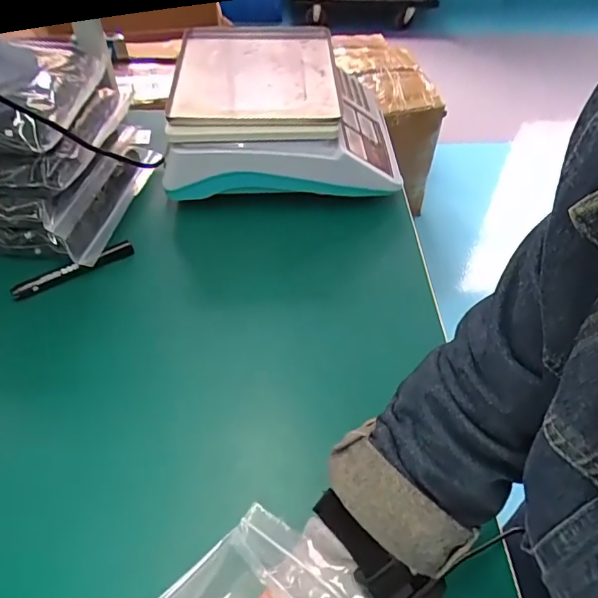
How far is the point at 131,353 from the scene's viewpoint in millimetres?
591

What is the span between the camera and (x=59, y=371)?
55.2 centimetres

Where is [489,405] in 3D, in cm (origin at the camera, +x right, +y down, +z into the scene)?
(11.8, 6.6, 29.9)

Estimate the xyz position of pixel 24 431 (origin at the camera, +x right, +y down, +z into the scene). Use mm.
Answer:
(-304, 147, 536)

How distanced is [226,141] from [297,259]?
6.77 inches

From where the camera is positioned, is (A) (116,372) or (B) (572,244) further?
(A) (116,372)

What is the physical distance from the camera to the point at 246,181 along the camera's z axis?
0.637 meters

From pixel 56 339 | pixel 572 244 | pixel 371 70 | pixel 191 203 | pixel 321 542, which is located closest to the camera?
pixel 572 244

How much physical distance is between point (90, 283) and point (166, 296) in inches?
3.55

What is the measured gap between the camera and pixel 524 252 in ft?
0.955

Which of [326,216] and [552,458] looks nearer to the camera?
[552,458]

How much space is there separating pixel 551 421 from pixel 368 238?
0.452 metres

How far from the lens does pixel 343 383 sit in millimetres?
721

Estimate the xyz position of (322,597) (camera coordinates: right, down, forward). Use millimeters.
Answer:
(15, 186, 302)

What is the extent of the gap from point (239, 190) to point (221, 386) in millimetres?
268

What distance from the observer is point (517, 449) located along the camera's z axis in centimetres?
30.8

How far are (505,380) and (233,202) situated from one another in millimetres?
471

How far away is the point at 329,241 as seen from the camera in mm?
645

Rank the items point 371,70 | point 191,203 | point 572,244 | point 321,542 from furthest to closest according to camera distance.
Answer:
1. point 371,70
2. point 191,203
3. point 321,542
4. point 572,244

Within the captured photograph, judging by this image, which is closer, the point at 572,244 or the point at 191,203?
the point at 572,244

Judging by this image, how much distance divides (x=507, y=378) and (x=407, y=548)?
13.3 cm

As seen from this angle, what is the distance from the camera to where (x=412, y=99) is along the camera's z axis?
4.686ft

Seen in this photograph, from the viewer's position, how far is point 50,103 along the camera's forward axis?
540mm
